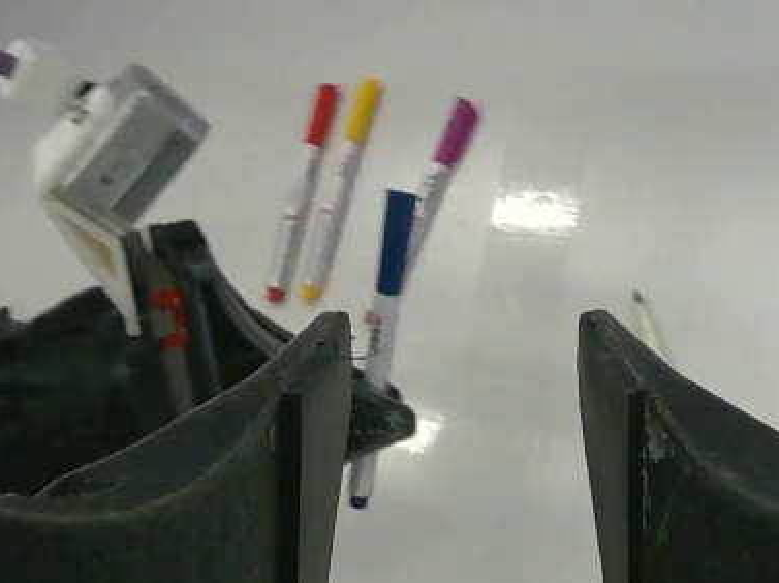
Looking at the frame, which way is the yellow cap @ (370, 91) from the blue-ended pen @ (399, 209), up or down? Answer: Up.
Judging by the picture, is the yellow cap @ (370, 91) right of the gripper or left of it? Answer: Left.
Tell me whether the yellow cap @ (370, 91) has to head closer to the camera or farther from the camera to reach the blue-ended pen @ (399, 209). Answer: Closer.
